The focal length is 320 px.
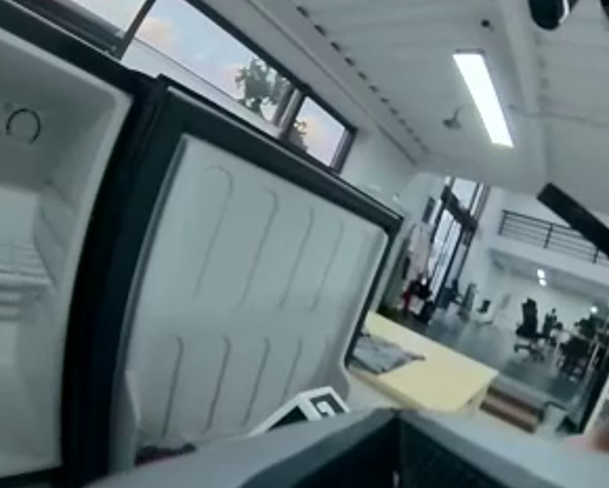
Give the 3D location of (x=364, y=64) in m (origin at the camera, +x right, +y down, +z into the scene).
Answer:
(0.511, -1.759, 2.834)

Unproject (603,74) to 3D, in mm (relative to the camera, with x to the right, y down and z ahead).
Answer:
(1842, -1162, 1321)

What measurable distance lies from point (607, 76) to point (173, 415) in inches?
103.08

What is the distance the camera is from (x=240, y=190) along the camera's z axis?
317 millimetres

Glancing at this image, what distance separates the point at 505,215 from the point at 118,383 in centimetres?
422.2

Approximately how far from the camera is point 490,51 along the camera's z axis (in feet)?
6.000

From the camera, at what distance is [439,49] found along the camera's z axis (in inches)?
83.43

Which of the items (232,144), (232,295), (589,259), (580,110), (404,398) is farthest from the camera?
(589,259)

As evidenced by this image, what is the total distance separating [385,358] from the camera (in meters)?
1.250

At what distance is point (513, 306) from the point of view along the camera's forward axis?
3391 millimetres

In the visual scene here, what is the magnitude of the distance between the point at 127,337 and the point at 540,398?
3.986 meters

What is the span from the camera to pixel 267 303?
388 mm

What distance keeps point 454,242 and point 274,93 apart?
281.6 cm

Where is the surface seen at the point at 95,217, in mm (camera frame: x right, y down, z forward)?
(-179, -23, 261)

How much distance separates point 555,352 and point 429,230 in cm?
229.8

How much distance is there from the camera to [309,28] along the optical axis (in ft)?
8.405

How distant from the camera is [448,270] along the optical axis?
386.1cm

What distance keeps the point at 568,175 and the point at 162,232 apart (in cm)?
388.9

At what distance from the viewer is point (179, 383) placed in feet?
1.111

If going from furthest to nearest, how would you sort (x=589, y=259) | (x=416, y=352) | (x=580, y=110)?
(x=589, y=259), (x=580, y=110), (x=416, y=352)

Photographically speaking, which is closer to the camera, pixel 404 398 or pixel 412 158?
pixel 404 398

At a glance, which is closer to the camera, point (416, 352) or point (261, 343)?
point (261, 343)

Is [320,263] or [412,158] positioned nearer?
[320,263]
